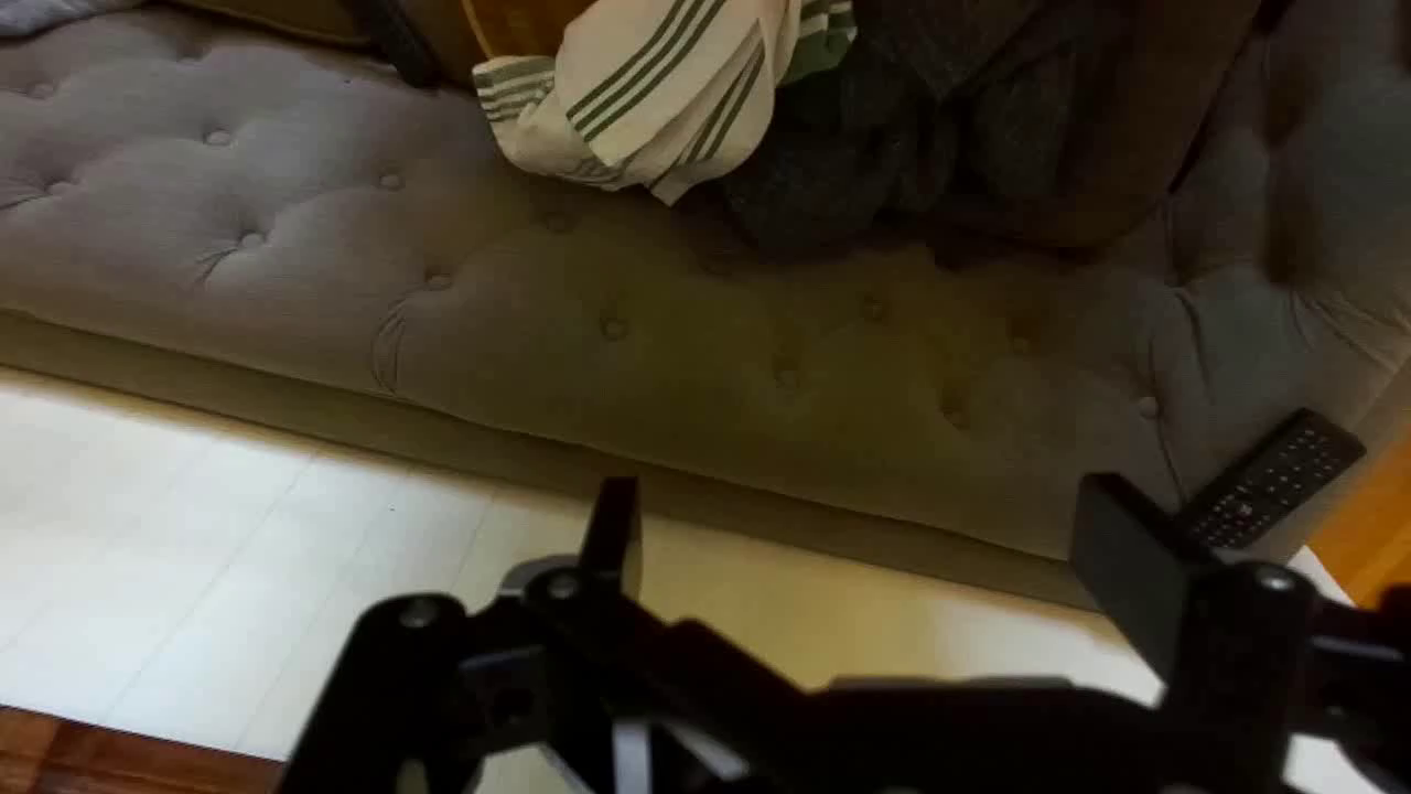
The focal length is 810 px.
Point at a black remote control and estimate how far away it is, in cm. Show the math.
Location: (1274, 481)
Endpoints: (1245, 452), (1292, 512)
Span in pixels = sqrt((1292 - 1245)^2 + (512 - 452)^2) = 76 px
Real span ≈ 6.0 cm
Depth = focal length * real span / span in pixels = 810 * 6.0 / 76 = 63.9 cm
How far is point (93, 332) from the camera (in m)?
0.659
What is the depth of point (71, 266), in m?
0.631
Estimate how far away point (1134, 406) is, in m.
0.730
